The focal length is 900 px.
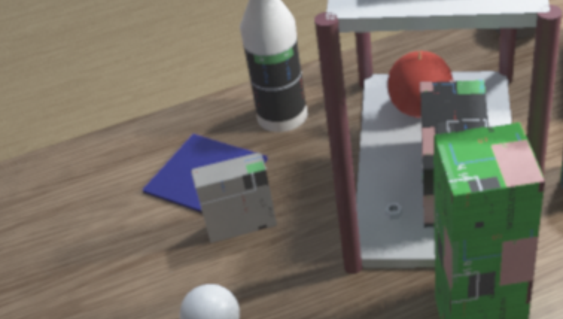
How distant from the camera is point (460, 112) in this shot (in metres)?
0.926

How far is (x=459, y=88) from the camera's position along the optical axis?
95.5 cm

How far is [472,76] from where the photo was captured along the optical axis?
3.622 feet

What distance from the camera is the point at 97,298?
934mm

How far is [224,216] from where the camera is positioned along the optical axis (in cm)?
95.1

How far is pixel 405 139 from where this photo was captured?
1035mm

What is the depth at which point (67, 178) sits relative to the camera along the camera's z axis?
1.079m

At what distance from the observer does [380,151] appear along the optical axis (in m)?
1.025

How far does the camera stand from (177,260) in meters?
0.960
